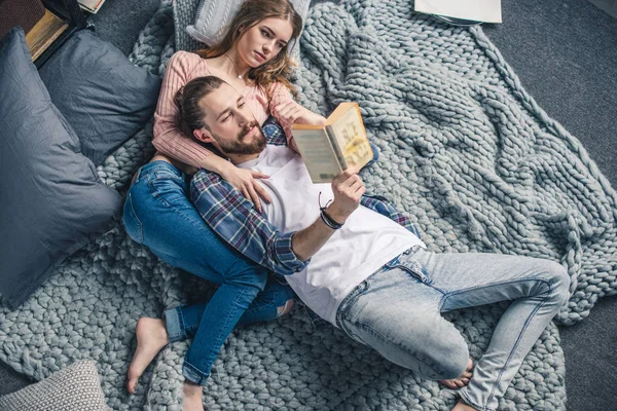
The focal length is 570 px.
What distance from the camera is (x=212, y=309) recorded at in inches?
67.6

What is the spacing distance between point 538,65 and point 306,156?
1.21 m

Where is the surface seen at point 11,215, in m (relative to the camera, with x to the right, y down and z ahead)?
(-0.88, 0.03, 1.69)

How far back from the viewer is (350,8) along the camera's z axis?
218cm

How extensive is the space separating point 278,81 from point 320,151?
26.0 inches

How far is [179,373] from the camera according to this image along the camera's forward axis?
1.72m

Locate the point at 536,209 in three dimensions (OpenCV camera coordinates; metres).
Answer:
(0.76, 0.01, 1.91)

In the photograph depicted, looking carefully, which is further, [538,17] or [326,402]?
[538,17]

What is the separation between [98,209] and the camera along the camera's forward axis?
5.91 feet

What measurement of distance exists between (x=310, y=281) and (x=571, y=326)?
914mm

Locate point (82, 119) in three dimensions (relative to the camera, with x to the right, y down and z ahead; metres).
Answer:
(-0.75, -0.29, 1.90)

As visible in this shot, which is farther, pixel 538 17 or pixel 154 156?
pixel 538 17

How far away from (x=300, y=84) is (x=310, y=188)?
1.67 feet

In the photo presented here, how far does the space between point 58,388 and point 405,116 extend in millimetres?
1396

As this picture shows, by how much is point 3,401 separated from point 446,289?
51.9 inches

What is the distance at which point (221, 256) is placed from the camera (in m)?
1.71

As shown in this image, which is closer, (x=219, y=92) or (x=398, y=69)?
(x=219, y=92)

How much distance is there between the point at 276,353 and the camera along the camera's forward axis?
1827 mm

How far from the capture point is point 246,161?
1829 mm

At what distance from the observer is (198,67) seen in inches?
74.8

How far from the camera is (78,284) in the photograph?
1896mm
